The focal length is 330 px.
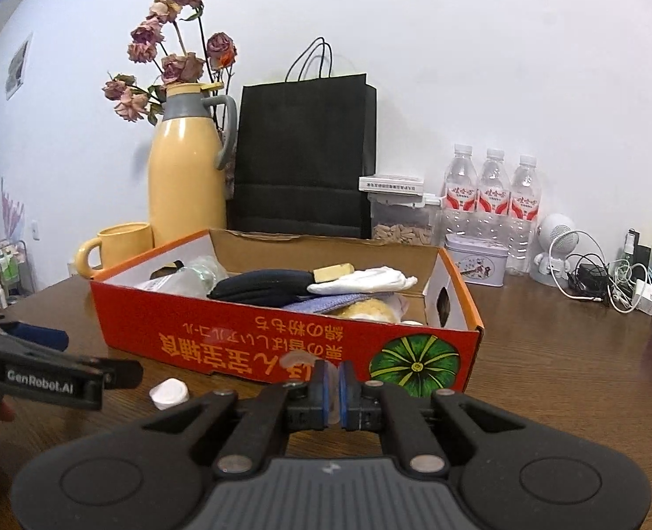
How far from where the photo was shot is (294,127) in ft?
1.797

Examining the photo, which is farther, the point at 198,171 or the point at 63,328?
the point at 198,171

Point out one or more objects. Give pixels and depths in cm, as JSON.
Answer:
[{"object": "black paper bag", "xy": [304, 162], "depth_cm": 55.5}]

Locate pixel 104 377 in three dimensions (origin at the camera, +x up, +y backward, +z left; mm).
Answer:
(-58, -139, 120)

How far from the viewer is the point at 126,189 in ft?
2.802

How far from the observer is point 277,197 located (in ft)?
1.920

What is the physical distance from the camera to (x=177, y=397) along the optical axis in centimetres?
19.6

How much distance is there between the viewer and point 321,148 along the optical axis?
536 millimetres

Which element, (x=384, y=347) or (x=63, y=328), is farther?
(x=63, y=328)

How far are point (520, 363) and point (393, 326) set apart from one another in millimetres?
175

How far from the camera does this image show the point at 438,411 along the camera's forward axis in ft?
0.258

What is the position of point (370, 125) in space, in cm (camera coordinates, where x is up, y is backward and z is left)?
(24.2, -52.6, -7.6)

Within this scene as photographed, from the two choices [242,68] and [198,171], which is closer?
[198,171]

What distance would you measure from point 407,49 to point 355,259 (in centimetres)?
45.6

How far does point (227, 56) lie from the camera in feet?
1.406

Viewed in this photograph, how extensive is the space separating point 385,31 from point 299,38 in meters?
0.186

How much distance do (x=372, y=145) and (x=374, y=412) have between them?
541mm

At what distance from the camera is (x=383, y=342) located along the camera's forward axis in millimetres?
197
